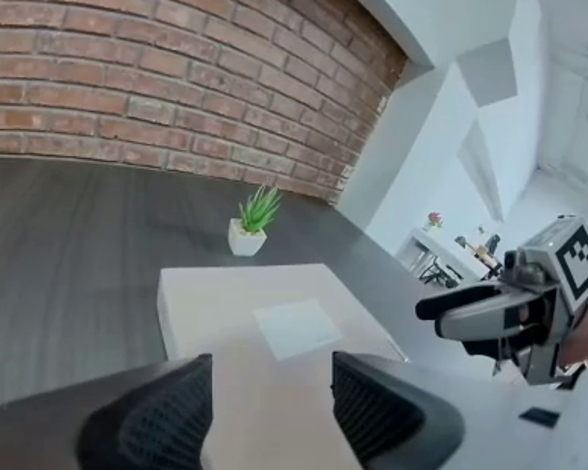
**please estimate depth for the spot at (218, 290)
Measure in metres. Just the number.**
0.209

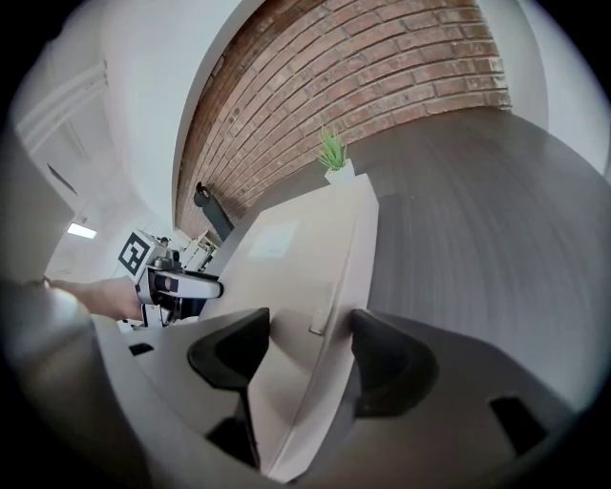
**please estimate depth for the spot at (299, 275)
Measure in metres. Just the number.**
0.115

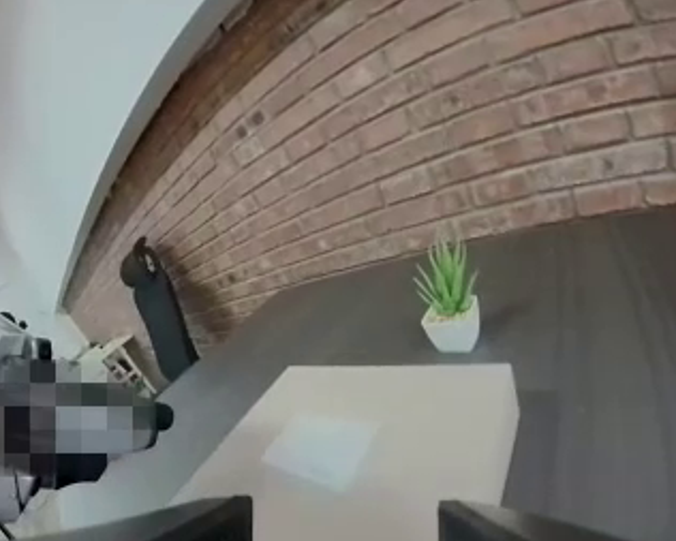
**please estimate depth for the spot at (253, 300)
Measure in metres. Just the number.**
1.142

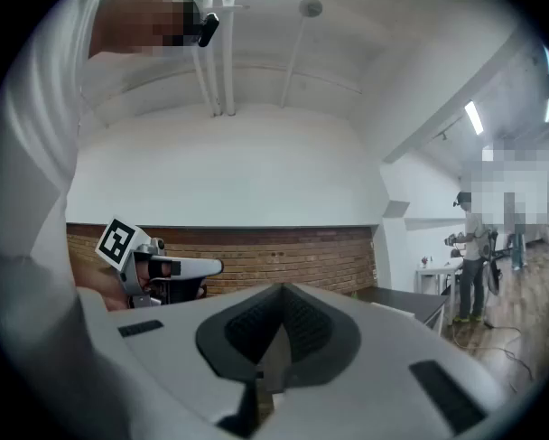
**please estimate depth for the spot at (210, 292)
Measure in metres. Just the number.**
0.997

